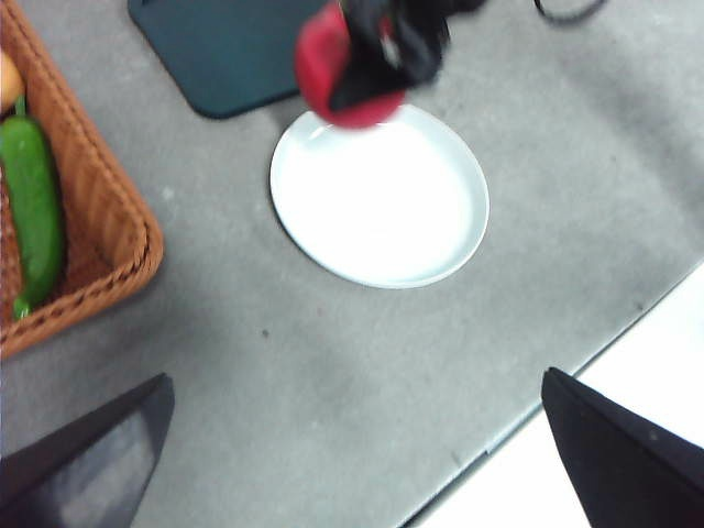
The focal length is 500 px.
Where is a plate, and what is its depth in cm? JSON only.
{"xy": [385, 210], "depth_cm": 42.4}
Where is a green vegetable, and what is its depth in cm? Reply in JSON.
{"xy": [33, 210], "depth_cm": 32.7}
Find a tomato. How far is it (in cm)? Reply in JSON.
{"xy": [325, 72], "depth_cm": 31.1}
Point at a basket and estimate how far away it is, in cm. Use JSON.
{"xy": [105, 210], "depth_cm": 32.6}
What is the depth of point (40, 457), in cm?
8.4
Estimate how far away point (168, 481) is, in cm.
30.8
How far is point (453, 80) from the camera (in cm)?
51.7
